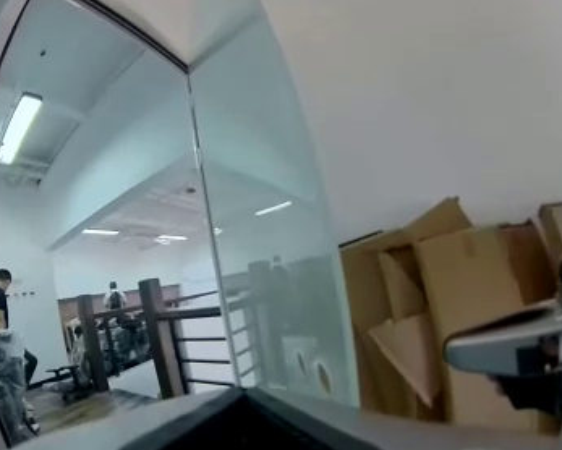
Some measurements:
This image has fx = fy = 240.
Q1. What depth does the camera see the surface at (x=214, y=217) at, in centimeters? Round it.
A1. Approx. 105 cm

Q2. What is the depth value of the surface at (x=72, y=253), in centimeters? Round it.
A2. Approx. 257 cm

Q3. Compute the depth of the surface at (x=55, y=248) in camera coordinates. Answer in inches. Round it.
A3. Approx. 92 in

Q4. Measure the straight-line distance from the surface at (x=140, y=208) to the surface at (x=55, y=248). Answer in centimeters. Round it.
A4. Approx. 145 cm

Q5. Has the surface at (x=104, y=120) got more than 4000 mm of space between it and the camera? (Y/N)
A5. N

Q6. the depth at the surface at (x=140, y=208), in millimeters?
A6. Approx. 3507 mm

